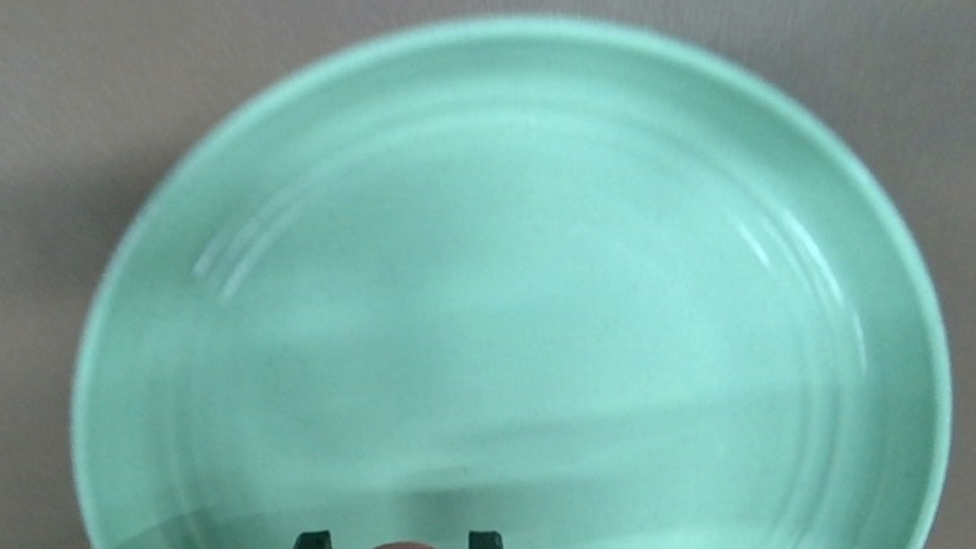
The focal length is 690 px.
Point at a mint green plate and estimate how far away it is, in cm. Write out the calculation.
Location: (583, 282)
Edges: (93, 309), (950, 390)
Apparent span = sqrt((950 - 93)^2 + (390 - 309)^2) = 861 px
True span: about 18.5 cm
Depth = focal length * true span / apparent span = 690 * 18.5 / 861 = 14.8 cm
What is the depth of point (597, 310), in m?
0.17
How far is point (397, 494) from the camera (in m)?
0.18
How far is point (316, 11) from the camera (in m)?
0.15
